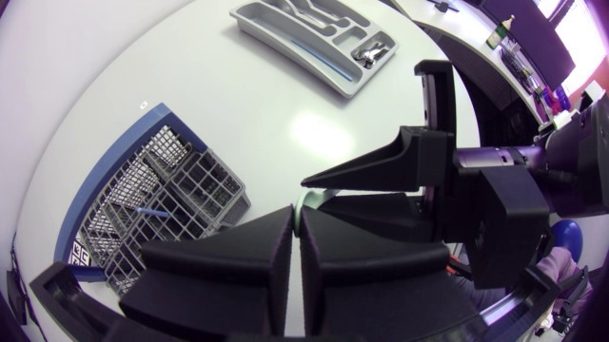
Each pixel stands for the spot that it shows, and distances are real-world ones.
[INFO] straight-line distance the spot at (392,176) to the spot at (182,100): 16.2 inches
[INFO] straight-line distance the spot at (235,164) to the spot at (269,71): 8.4 inches
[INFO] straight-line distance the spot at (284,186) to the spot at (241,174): 2.9 inches
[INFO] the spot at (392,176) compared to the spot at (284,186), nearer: the spot at (392,176)
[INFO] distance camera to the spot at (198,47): 17.4 inches
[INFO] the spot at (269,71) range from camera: 16.9 inches
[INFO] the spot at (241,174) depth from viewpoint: 13.6 inches
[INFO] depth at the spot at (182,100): 15.1 inches
